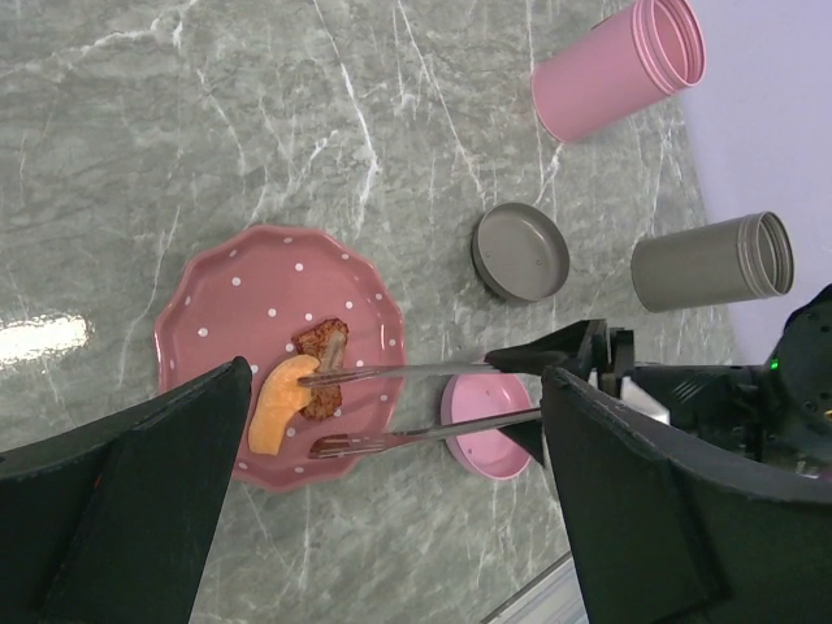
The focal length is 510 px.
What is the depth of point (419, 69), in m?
0.51
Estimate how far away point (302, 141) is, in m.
0.43
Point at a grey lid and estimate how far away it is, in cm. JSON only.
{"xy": [521, 254], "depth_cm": 55.4}
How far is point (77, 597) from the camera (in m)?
0.08
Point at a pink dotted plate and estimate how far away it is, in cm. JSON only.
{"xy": [258, 289], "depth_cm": 38.4}
